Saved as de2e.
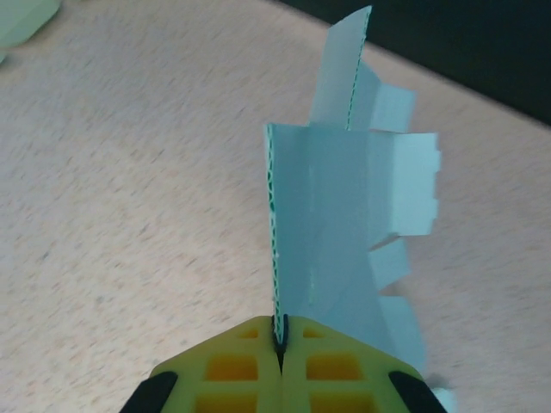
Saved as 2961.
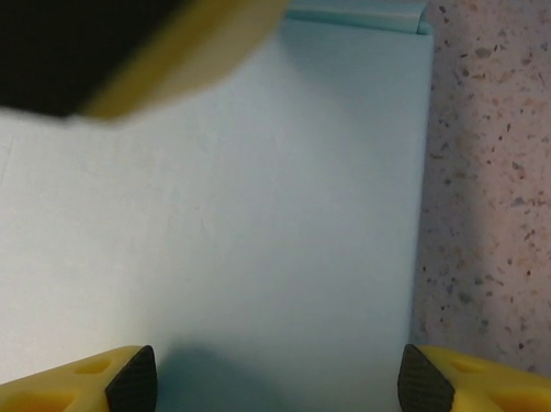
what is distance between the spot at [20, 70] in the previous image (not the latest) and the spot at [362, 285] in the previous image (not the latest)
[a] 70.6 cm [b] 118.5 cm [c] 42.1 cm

[c]

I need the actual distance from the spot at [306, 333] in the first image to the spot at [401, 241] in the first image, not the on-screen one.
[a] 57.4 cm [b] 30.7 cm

[b]

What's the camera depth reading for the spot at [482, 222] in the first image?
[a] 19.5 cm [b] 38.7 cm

[b]

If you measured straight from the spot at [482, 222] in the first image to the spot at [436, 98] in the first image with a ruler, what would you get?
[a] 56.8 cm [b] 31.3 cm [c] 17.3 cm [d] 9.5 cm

[c]

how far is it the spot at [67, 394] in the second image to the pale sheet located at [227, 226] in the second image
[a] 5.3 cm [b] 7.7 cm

[a]

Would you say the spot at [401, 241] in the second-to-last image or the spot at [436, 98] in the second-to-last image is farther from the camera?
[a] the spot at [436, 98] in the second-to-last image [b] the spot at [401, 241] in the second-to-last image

[a]

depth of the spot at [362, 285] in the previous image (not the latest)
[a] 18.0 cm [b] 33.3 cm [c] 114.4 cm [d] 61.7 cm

[b]

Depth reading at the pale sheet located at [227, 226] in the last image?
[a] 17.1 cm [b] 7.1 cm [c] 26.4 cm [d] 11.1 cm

[d]

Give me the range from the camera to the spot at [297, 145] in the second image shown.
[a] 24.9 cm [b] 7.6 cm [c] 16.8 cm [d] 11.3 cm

[d]

